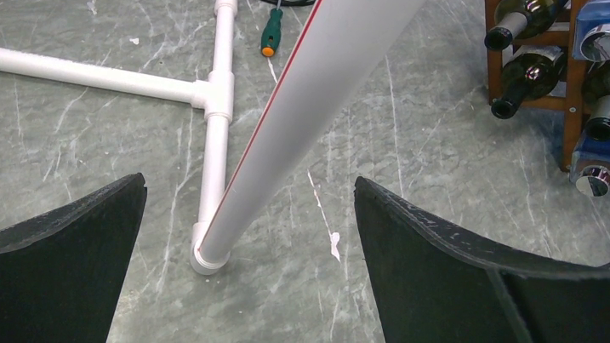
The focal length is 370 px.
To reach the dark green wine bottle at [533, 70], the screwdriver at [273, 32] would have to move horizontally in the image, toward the right.
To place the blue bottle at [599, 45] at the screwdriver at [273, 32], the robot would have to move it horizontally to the left in the image.
